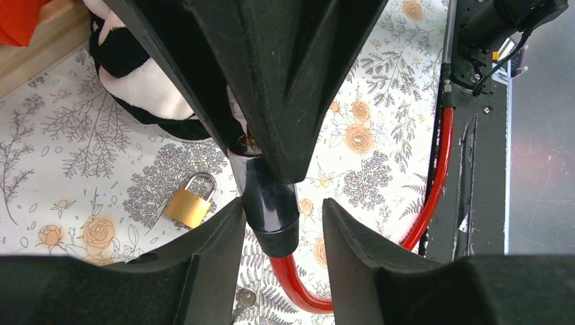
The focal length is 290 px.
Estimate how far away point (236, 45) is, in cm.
6.6
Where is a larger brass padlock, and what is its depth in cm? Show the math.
Pixel: (186, 209)
Edges: (179, 221), (209, 173)
Size in pixels = √((209 - 179)² + (221 - 173)²) = 57 px
Actual size ≈ 6.0 cm
Depth = focal length · actual size / size in pixels = 290 · 6.0 / 57 = 30.5 cm
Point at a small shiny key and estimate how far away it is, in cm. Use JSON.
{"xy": [246, 294], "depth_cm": 29.9}
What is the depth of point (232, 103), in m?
0.111
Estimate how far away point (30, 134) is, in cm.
28.6
